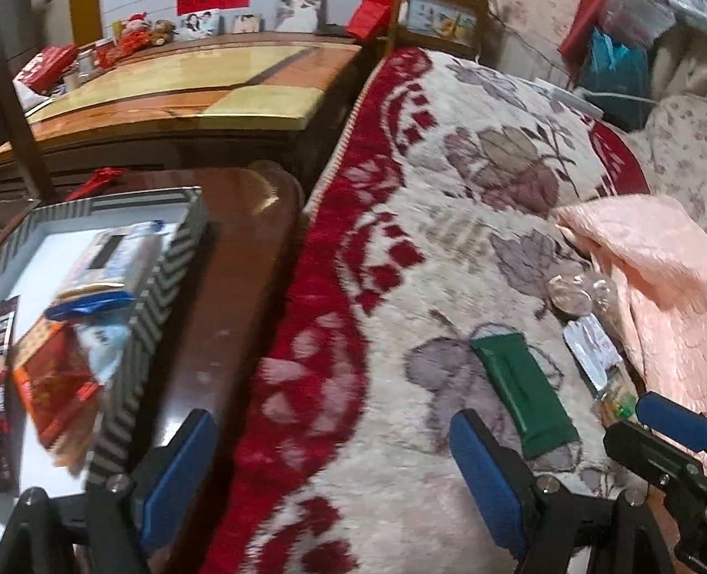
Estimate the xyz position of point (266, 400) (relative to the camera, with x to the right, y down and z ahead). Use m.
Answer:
(-0.054, 0.070, 0.197)

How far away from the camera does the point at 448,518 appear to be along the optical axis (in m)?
0.154

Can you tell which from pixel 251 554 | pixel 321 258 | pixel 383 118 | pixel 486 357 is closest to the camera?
pixel 251 554

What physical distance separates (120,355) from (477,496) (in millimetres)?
177

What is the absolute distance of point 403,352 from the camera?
0.226m

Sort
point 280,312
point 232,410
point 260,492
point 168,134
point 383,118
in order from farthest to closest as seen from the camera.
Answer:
1. point 168,134
2. point 383,118
3. point 280,312
4. point 232,410
5. point 260,492

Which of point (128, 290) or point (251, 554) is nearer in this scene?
point (251, 554)

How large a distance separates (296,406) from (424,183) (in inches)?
12.28

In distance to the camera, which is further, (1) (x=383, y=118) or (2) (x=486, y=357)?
(1) (x=383, y=118)

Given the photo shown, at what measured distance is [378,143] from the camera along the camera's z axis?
41.6 centimetres

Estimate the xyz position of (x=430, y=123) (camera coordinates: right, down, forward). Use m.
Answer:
(0.103, -0.218, 0.404)

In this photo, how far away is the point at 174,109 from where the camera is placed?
45.5 cm

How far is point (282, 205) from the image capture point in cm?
30.5

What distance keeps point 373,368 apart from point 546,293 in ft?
0.645

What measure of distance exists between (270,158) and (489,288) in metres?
0.400

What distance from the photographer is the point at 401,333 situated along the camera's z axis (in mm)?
237

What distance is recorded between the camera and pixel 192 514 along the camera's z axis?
141mm

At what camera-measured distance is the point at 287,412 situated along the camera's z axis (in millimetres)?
191

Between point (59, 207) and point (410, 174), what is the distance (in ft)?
1.341

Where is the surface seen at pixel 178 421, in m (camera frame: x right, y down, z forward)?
(-0.101, 0.076, 0.165)

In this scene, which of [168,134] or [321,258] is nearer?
[321,258]

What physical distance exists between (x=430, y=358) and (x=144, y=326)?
0.611 ft

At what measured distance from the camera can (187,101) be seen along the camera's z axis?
48.2cm
